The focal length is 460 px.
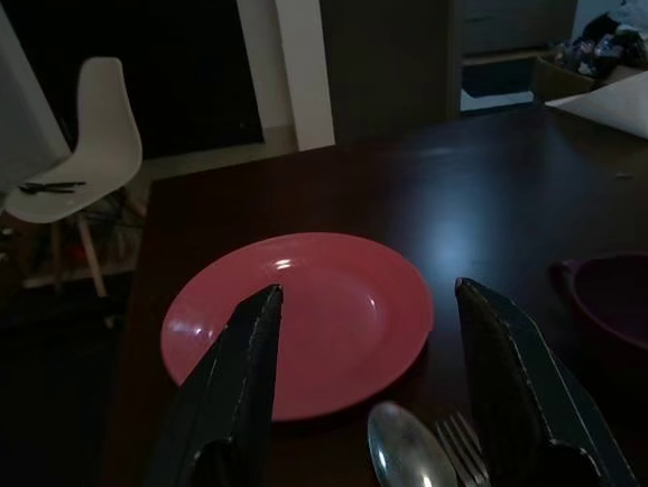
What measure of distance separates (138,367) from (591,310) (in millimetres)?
330

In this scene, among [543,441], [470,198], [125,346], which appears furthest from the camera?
[470,198]

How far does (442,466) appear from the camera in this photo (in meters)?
0.237

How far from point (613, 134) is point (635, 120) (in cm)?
4.8

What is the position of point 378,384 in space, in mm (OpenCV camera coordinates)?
(35, 90, 293)

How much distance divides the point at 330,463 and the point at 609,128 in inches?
23.77

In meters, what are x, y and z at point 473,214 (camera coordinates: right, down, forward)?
(0.160, -0.031, 0.484)

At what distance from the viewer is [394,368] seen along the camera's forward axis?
0.302m

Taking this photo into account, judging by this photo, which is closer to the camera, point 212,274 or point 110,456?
point 110,456

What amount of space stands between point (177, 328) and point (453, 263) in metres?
0.246

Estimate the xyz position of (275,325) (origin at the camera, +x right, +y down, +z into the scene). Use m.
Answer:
(-0.010, 0.017, 0.096)

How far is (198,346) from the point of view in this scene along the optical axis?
0.342 metres

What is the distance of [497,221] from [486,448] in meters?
0.415

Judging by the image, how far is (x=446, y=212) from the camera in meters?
0.494

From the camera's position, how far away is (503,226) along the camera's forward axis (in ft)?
1.515

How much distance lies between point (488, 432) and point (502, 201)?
457 millimetres

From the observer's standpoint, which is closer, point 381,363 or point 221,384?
point 221,384

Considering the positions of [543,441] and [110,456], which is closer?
[543,441]

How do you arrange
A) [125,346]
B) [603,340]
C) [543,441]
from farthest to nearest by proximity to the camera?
[125,346], [603,340], [543,441]

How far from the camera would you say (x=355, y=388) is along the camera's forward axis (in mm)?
295

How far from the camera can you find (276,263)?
42.6 cm

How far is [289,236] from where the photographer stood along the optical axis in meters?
0.442

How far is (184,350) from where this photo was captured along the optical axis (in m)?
0.335
